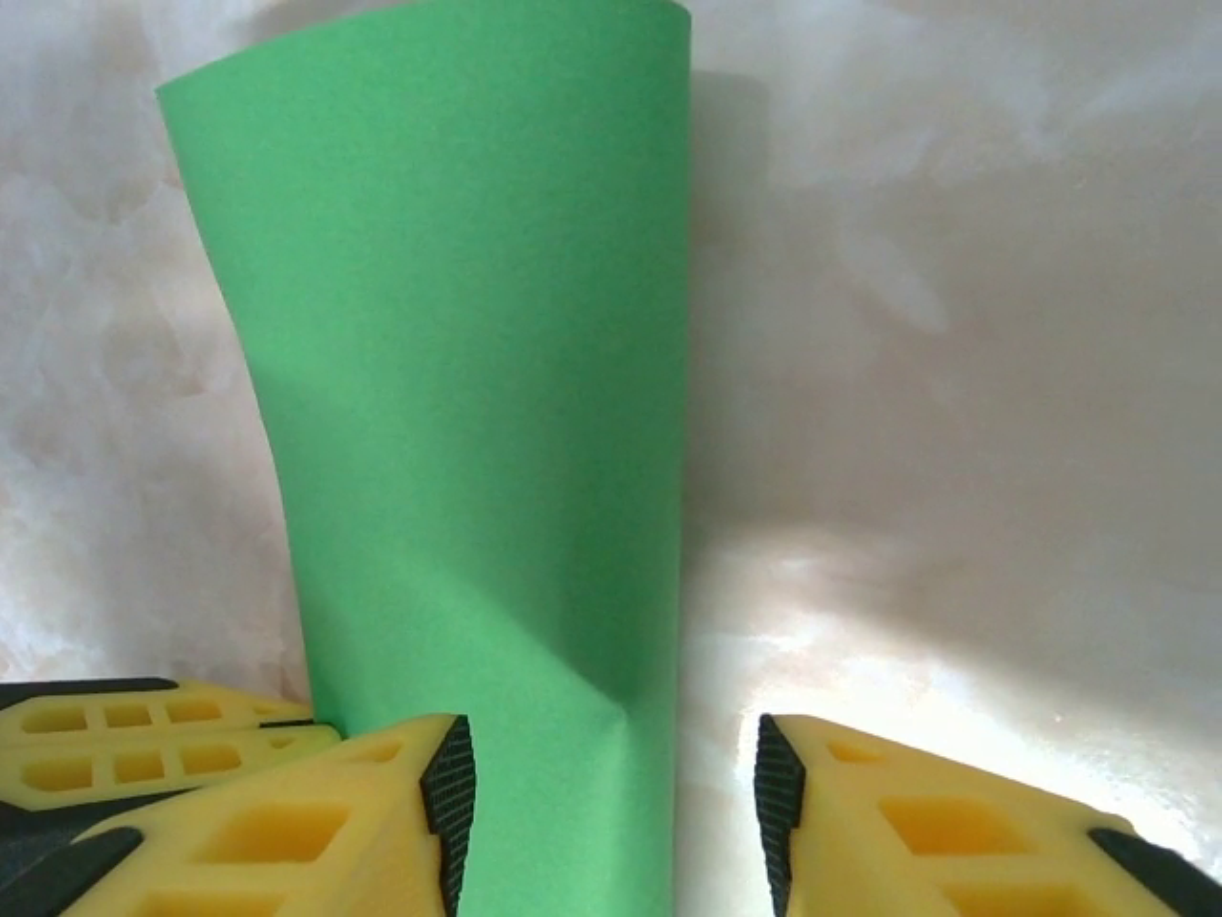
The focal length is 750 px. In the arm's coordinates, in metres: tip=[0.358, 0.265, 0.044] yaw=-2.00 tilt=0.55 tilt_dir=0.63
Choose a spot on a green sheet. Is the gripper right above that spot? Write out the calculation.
Green sheet: pixel (440, 190)
Where the gripper would land: (712, 648)
Offset right in the picture ≈ -0.036 m
Offset up in the picture ≈ 0.071 m
Picture right, in the arm's axes = (cos(yaw), sin(yaw)) = (cos(-2.00), sin(-2.00)) = (-0.416, -0.909)
Picture up, in the arm's axes = (-sin(yaw), cos(yaw)) = (0.909, -0.416)
Move = offset right · picture right + offset up · picture up = -0.036 · (-0.416, -0.909) + 0.071 · (0.909, -0.416) = (0.080, 0.003) m
New position = tip + move = (0.358, 0.265) + (0.080, 0.003) = (0.438, 0.268) m
Length of the move = √(0.080² + 0.003²) = 0.080 m
Lined up (within 0.02 m)? 0.080 ≥ 0.02, so no
